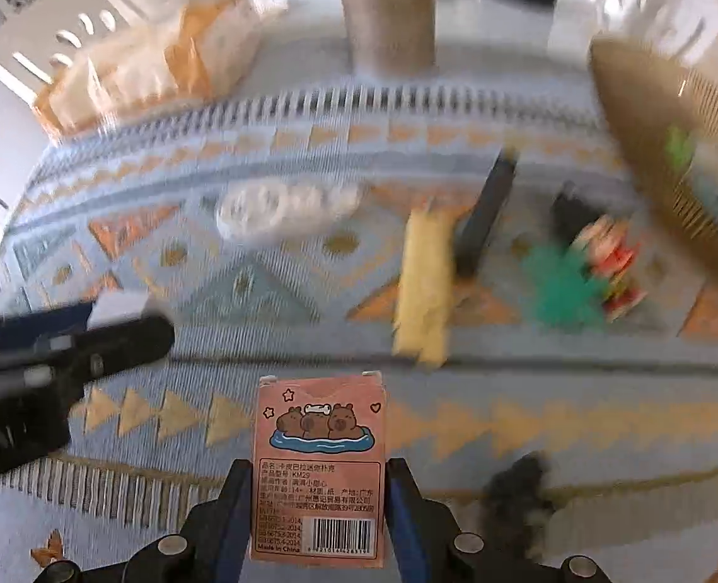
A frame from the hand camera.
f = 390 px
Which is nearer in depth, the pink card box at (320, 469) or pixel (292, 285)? pink card box at (320, 469)
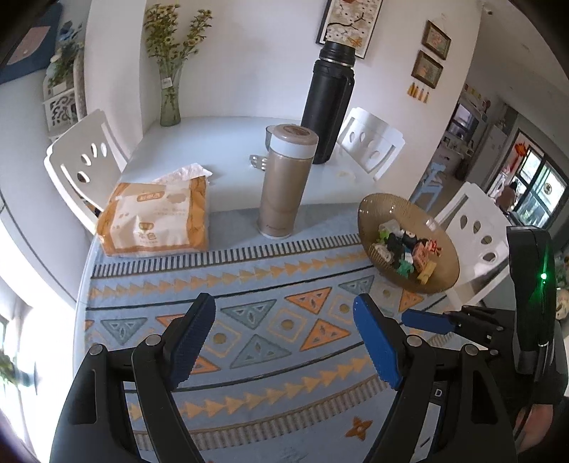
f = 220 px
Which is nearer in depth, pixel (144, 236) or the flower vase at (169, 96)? pixel (144, 236)
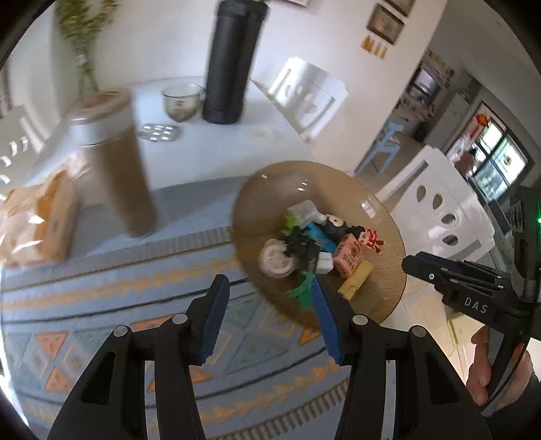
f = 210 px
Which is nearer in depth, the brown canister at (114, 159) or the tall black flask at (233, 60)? brown canister
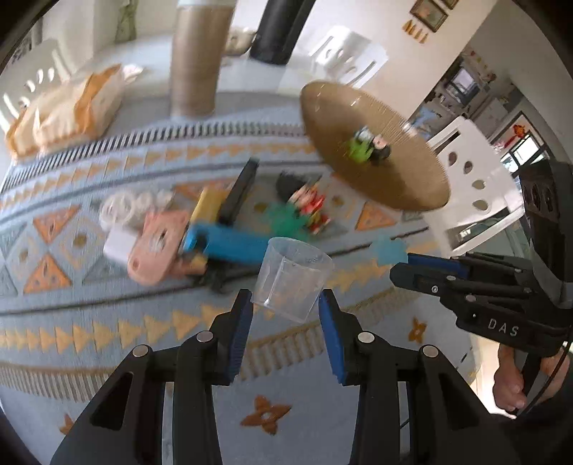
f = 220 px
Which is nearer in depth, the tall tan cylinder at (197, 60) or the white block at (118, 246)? white block
